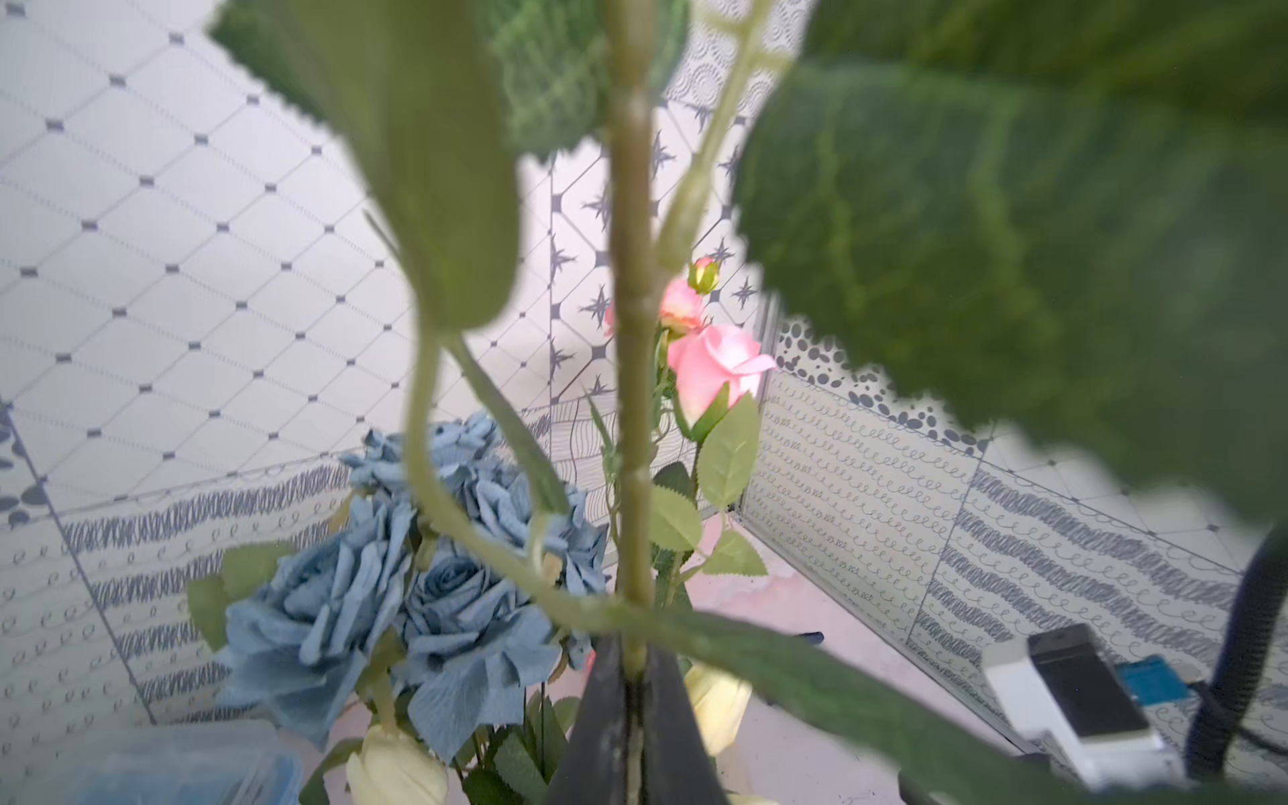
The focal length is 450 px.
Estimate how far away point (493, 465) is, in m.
0.236
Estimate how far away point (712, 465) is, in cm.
22.8
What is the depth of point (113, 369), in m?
0.332
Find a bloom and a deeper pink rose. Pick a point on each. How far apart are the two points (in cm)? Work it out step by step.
Bloom: pixel (396, 775), depth ≈ 18.8 cm
Deeper pink rose: pixel (718, 356), depth ≈ 22.2 cm
Offset in the image plane ≈ 21.7 cm
Depth offset = 22.2 − 18.8 = 3.4 cm
Straight-line distance = √(offset in the image plane² + depth offset²) = √(21.7² + 3.4²) = 22.0 cm
